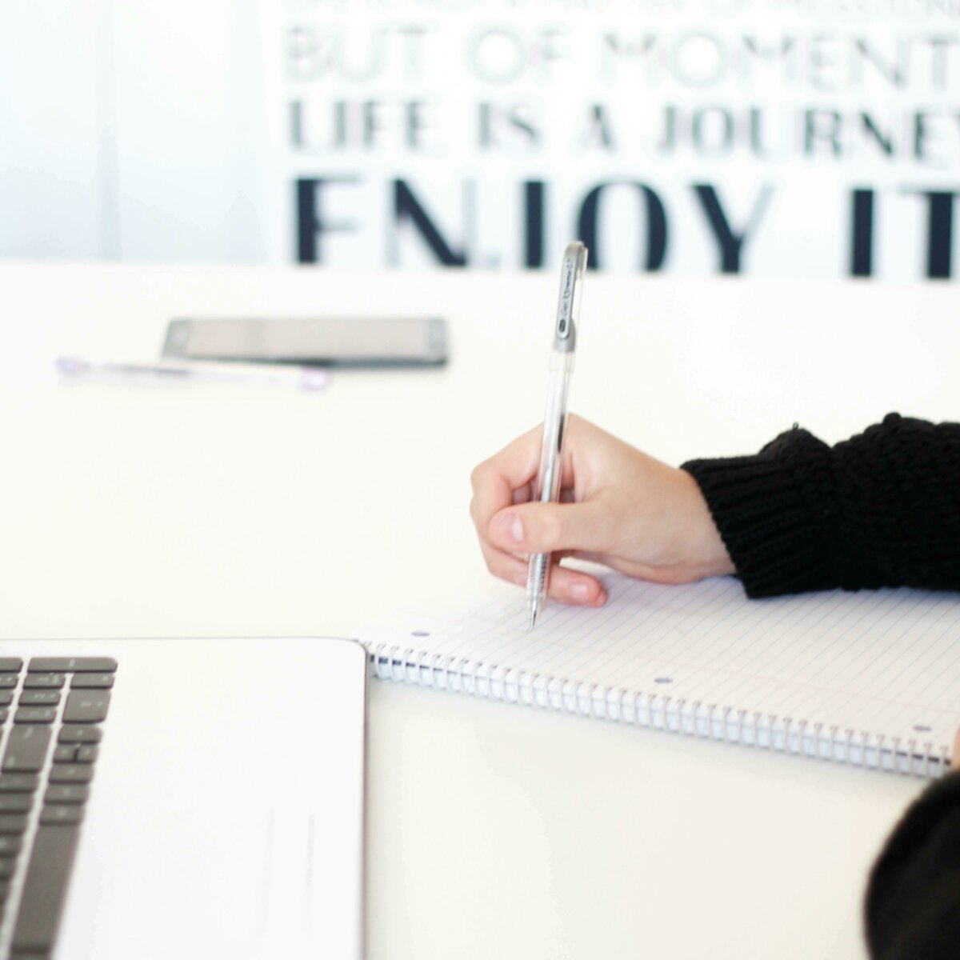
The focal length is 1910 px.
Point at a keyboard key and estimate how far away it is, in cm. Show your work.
Location: (72, 664)
Edge pixels: (27, 666), (116, 664)
Size in the image = √((116 − 27)² + (666 − 664)²) = 89 px
True size ≈ 2.8 cm
Depth = focal length × true size / size in the image = 1910 × 2.8 / 89 = 60.1 cm
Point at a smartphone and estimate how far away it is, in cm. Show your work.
Location: (311, 340)
Edge pixels: (165, 340), (446, 342)
Size in the image = √((446 − 165)² + (342 − 340)²) = 281 px
True size ≈ 14.5 cm
Depth = focal length × true size / size in the image = 1910 × 14.5 / 281 = 98.6 cm
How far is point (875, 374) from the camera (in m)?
0.959
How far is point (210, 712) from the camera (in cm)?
59.6
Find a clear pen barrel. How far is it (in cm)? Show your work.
Location: (550, 454)
Edge pixels: (537, 596), (562, 352)
Size in the image = √((562 − 537)² + (596 − 352)²) = 245 px
True size ≈ 8.7 cm
Depth = focal length × true size / size in the image = 1910 × 8.7 / 245 = 67.8 cm
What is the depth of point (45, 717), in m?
0.574
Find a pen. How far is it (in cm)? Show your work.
Location: (556, 411)
Edge pixels: (530, 630), (576, 244)
Size in the image = √((576 − 530)² + (630 − 244)²) = 389 px
True size ≈ 13.8 cm
Depth = focal length × true size / size in the image = 1910 × 13.8 / 389 = 67.8 cm
